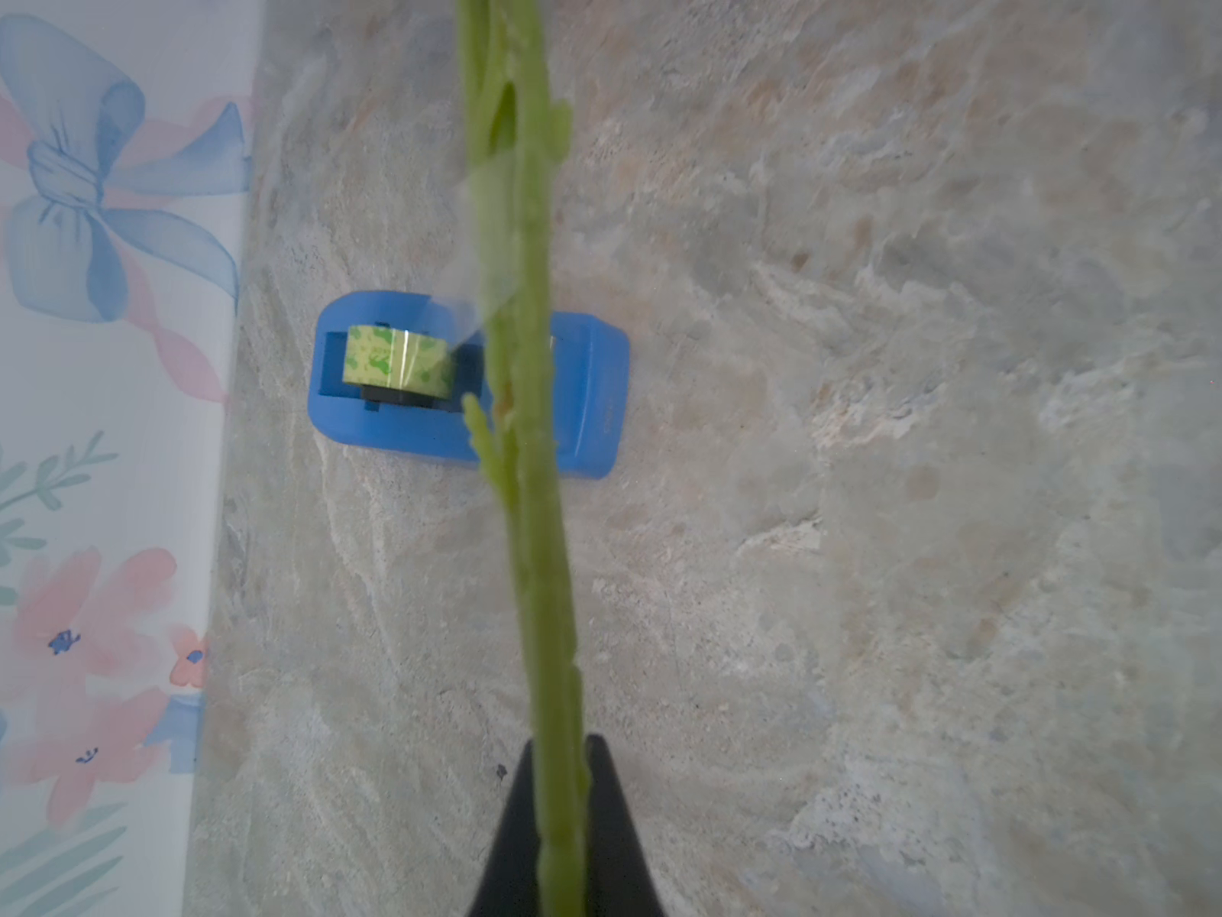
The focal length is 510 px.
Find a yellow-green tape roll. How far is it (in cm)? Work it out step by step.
Pixel: (403, 361)
Endpoints: (345, 352), (453, 369)
Size in pixels = sqrt((453 - 345)^2 + (369 - 352)^2) = 109 px
Physical size: about 3.5 cm
Distance from the camera = focal length * physical size / size in pixels = 510 * 3.5 / 109 = 16.4 cm
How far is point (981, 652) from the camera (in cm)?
13.1
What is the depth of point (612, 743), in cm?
18.0
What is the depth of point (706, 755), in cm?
16.3
